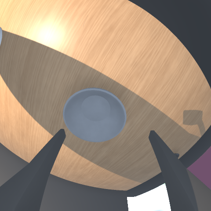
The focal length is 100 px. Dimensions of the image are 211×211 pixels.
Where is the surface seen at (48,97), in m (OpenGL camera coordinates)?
(-0.133, 0.019, -0.208)

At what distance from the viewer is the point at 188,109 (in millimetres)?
226

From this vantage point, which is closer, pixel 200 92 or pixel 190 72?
pixel 190 72

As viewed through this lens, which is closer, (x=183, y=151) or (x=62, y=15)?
(x=62, y=15)

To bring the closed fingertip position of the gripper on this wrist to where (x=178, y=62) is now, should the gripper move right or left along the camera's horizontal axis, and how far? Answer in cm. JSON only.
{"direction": "right", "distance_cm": 16.5}

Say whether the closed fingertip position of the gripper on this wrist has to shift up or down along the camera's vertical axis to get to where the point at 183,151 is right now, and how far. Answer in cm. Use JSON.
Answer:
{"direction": "down", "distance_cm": 17.6}

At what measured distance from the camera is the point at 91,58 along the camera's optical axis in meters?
0.17

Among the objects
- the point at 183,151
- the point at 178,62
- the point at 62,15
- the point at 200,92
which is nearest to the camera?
the point at 62,15

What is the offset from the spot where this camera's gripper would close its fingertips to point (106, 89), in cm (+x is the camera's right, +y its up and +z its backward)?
(-0.1, 6.5, -9.7)

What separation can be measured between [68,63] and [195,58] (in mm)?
1659

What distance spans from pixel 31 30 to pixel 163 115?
0.39 metres

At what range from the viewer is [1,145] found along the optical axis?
324mm

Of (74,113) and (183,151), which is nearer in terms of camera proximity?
(74,113)

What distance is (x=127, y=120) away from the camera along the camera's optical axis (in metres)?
0.24

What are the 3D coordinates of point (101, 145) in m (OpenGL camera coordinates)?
(-0.012, -0.115, -0.275)

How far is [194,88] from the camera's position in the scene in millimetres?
196

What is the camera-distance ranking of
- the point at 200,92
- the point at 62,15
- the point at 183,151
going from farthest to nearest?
the point at 183,151
the point at 200,92
the point at 62,15

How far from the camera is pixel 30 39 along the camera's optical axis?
14.4 centimetres

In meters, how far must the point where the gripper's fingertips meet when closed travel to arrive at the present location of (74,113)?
0.12

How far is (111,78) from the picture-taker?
192 mm

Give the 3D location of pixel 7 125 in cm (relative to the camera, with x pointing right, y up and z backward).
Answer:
(-38.8, -8.1, -25.5)

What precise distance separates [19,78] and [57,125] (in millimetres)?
162

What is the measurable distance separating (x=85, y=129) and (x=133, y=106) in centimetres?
12.1

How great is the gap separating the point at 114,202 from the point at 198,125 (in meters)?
0.64

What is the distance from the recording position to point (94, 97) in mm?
205

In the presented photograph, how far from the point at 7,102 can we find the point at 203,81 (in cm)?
59.7

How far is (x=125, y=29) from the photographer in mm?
148
